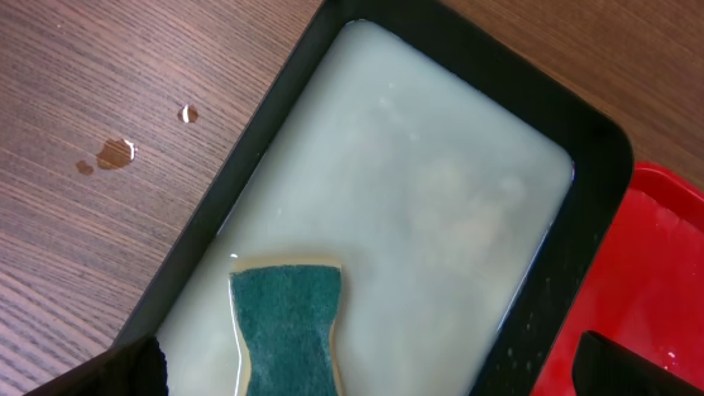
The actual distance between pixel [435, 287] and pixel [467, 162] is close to 7.7 cm.
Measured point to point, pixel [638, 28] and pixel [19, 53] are 37.2 cm apart.
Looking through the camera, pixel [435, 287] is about 23.6 cm away.
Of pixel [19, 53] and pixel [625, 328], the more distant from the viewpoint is pixel [625, 328].
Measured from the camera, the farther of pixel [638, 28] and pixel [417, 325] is pixel [638, 28].
